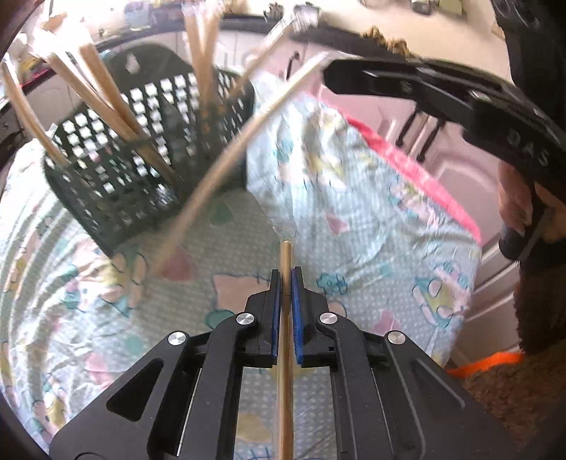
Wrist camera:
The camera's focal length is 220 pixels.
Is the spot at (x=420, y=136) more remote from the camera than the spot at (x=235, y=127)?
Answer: Yes.
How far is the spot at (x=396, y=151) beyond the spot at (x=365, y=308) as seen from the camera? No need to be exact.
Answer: 19 centimetres.
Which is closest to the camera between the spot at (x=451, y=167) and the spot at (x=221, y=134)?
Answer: The spot at (x=221, y=134).
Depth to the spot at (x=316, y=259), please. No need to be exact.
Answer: 20 centimetres.
